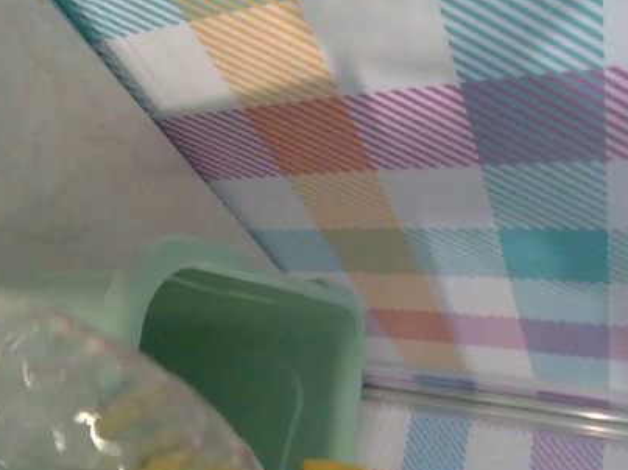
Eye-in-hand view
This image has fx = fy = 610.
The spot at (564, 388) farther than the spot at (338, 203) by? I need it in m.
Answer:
around 0.236 m
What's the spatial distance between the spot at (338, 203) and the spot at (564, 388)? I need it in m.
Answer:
around 0.452 m
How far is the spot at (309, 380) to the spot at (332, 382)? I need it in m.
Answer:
around 0.018 m
